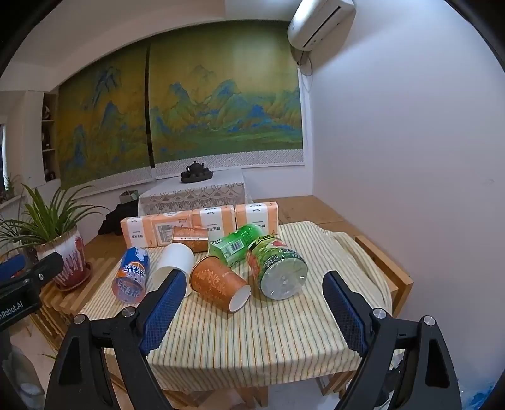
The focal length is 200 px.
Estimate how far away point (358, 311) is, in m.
0.070
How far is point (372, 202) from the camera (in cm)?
101.0
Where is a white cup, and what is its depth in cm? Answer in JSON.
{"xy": [176, 256], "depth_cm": 32.6}
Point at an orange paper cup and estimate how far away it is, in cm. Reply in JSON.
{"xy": [213, 279], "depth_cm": 28.5}
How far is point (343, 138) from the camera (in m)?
1.205
